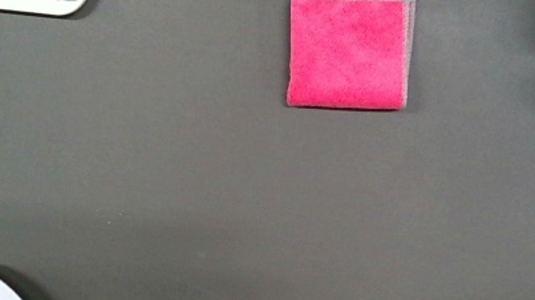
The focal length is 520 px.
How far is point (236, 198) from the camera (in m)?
0.565
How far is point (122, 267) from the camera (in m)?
0.590
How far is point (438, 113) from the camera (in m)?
0.533
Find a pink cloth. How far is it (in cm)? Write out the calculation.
Pixel: (352, 31)
Edges: (290, 44), (411, 49)
Size in the image = sqrt((411 - 290)^2 + (49 - 44)^2) = 121 px
True size ≈ 12.0 cm
Depth = focal length * true size / size in the image = 520 * 12.0 / 121 = 51.6 cm
